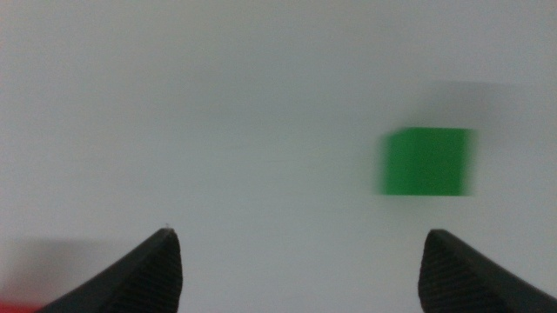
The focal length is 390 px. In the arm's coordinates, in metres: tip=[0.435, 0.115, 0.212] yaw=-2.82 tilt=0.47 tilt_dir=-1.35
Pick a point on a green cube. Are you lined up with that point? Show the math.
Green cube: at (428, 163)
Spot straight below the gripper: (275, 221)
Error right in the picture ≈ 0.109 m
Error up in the picture ≈ 0.045 m
Picture right, in the arm's axes = (cos(yaw), sin(yaw)) = (cos(-2.82), sin(-2.82)) = (-0.949, -0.316)
Picture up, in the arm's axes = (-sin(yaw), cos(yaw)) = (0.316, -0.949)
Move = error right × picture right + error up × picture up = 0.109 × (-0.949, -0.316) + 0.045 × (0.316, -0.949) = (-0.089, -0.077) m
Target = tip + move = (0.435, 0.115) + (-0.089, -0.077) = (0.346, 0.038) m
Distance to move = √((-0.089)² + (-0.077)²) = 0.118 m
Lined up (within 0.02 m)? 0.118 ≥ 0.02, so no
